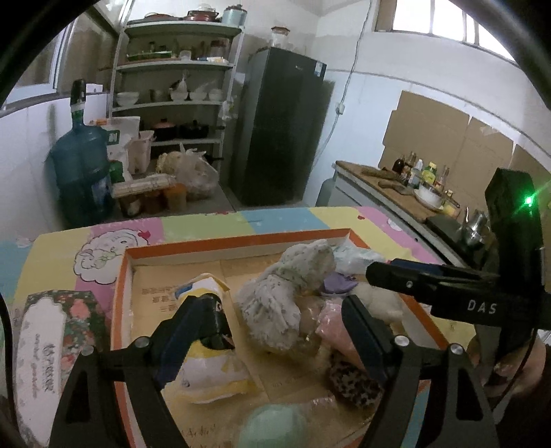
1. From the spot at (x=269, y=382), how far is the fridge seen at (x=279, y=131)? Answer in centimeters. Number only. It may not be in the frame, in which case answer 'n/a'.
181.6
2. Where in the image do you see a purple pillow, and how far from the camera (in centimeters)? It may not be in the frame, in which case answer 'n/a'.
n/a
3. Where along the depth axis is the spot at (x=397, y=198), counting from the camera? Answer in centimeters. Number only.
81.6
